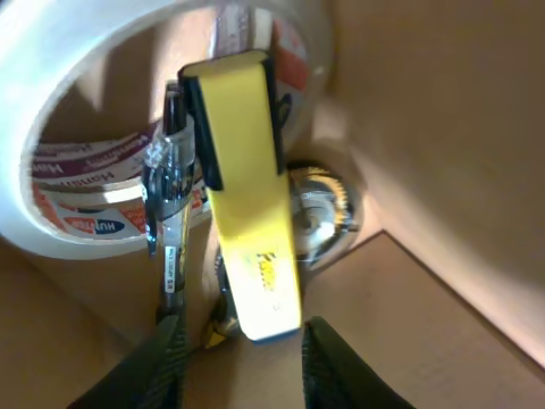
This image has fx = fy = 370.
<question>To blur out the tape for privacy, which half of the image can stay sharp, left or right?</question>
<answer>right</answer>
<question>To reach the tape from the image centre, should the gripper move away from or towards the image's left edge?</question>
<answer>towards</answer>
